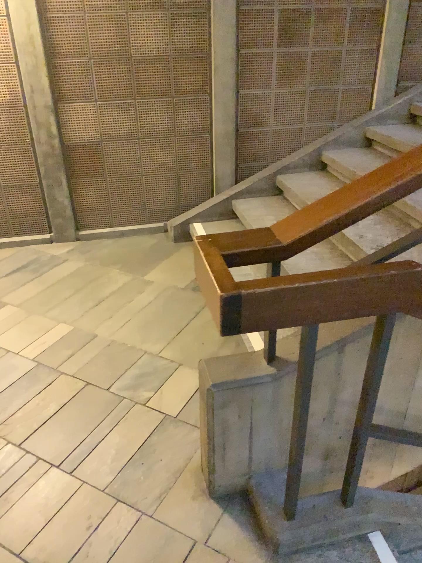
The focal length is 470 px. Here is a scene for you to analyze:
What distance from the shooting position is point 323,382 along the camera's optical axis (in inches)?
56.7

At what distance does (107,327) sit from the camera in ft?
8.15

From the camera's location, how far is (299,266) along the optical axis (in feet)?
7.82

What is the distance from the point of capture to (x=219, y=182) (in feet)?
11.4

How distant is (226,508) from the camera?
61.0 inches

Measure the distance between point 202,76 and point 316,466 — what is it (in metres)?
2.54

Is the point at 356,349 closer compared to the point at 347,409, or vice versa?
the point at 356,349

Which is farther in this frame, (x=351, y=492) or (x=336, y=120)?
(x=336, y=120)

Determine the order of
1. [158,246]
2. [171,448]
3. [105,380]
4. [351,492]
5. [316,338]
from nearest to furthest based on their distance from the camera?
1. [316,338]
2. [351,492]
3. [171,448]
4. [105,380]
5. [158,246]

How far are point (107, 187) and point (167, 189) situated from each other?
0.43 m

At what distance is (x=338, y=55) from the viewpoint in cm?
325

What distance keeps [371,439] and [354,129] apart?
8.06 feet

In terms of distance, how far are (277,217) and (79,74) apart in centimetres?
156

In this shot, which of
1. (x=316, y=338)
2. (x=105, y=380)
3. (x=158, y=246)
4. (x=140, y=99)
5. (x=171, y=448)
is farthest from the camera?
(x=158, y=246)

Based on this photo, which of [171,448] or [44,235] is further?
[44,235]

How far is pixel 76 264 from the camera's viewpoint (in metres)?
3.15

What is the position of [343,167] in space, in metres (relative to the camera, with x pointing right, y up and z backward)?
(0.90, 0.73, -3.16)

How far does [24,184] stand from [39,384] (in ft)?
5.42

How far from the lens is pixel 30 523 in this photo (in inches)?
60.1

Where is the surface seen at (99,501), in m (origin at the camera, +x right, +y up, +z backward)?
(-0.38, -0.77, -1.59)

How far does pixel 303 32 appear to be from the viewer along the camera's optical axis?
3127 mm

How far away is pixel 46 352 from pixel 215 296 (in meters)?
1.56

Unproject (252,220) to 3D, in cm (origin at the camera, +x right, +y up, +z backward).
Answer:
(28, 37, -311)
